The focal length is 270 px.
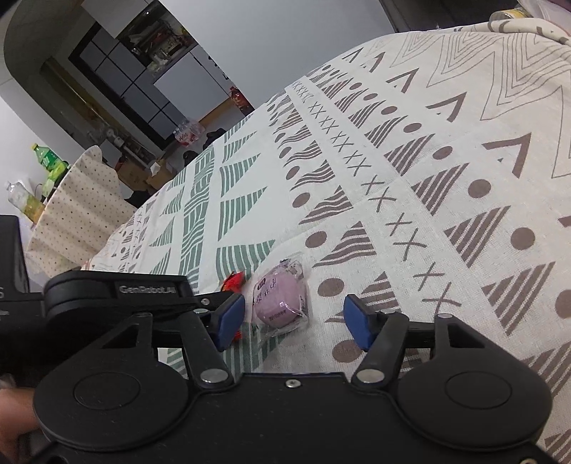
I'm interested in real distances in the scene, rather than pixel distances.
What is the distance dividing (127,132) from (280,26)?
261.3 cm

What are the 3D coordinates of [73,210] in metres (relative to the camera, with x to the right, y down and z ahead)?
(-0.770, -0.085, 0.701)

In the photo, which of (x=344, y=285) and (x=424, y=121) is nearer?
(x=344, y=285)

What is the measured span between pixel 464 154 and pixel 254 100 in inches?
53.49

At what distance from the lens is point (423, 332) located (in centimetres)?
8.2

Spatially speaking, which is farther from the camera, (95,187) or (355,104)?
(95,187)

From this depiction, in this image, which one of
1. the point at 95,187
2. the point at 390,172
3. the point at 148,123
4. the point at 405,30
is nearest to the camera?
the point at 390,172

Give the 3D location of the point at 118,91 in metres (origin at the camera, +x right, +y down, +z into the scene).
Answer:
(-2.100, -1.722, 2.360)

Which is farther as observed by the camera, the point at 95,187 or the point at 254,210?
the point at 95,187

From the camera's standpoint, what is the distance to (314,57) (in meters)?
1.163

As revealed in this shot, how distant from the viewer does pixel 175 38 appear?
6.715ft

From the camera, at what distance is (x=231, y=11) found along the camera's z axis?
0.916 metres

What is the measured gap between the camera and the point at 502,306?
0.099 m

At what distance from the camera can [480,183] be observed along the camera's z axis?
14.2 centimetres

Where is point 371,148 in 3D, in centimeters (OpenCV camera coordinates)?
(7.2, -7.7, 22.5)

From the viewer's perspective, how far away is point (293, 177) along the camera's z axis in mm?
265

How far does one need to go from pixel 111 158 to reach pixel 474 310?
3160 millimetres

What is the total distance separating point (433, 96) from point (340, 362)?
24.5 centimetres

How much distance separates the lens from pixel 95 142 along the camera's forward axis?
7.519ft

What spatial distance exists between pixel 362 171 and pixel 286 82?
1283 millimetres

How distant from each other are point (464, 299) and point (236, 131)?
45.3cm

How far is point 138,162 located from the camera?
2644mm

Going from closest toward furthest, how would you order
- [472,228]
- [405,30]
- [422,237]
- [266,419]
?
[266,419] → [472,228] → [422,237] → [405,30]
